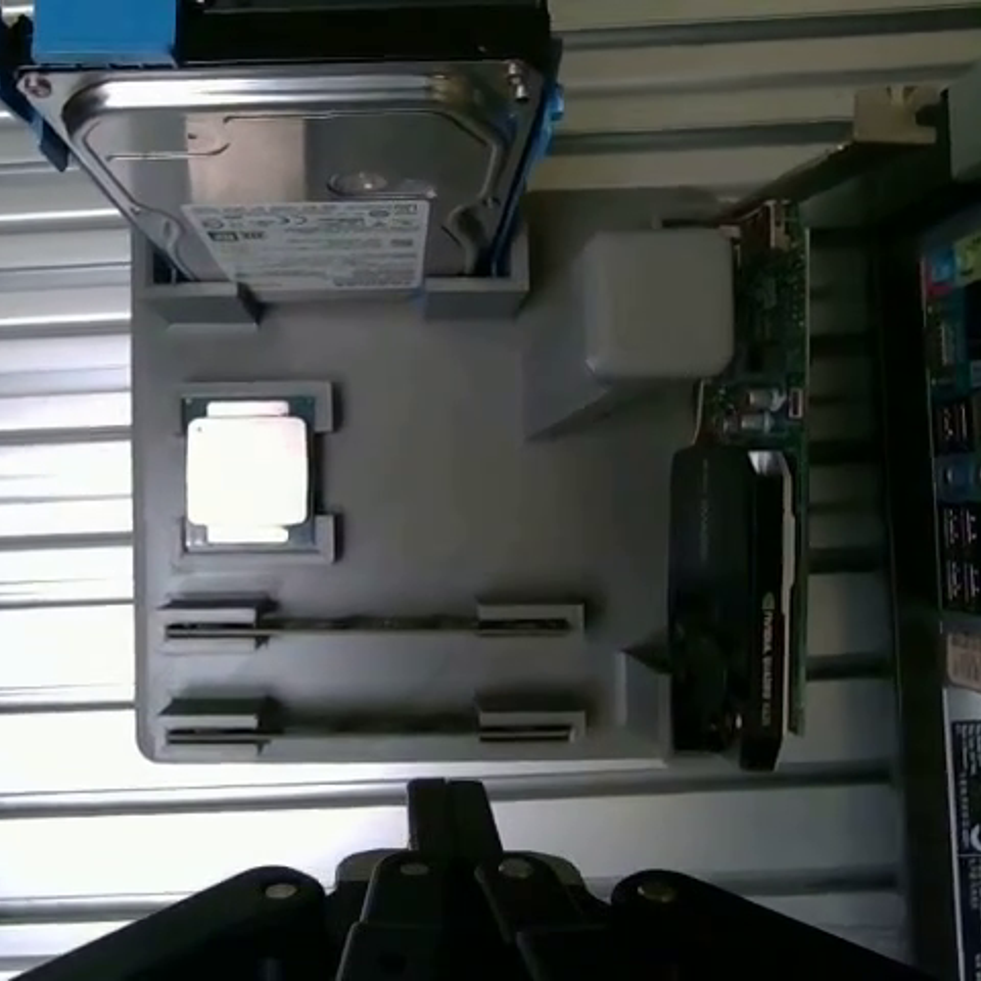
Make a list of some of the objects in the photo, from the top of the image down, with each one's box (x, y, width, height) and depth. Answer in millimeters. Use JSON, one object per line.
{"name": "silver hard drive", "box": [20, 61, 524, 233], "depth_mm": 182}
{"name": "gray plastic tray", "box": [133, 194, 560, 568], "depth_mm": 292}
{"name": "computer motherboard", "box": [668, 200, 141, 568], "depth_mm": 222}
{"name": "computer processor chip", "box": [186, 415, 125, 129], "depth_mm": 280}

